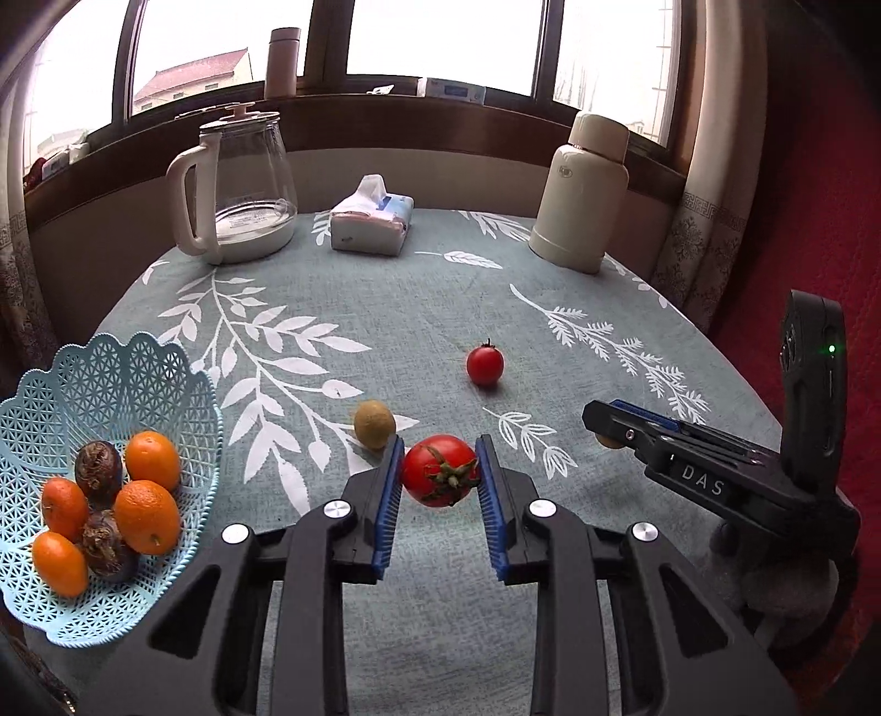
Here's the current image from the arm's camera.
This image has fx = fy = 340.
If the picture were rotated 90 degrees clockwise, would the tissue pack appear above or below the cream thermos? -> above
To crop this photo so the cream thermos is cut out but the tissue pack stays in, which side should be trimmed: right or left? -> right
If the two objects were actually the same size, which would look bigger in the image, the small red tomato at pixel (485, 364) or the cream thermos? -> the small red tomato
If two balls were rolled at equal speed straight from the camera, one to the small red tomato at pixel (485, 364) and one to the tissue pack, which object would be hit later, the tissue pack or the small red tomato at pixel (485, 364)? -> the tissue pack
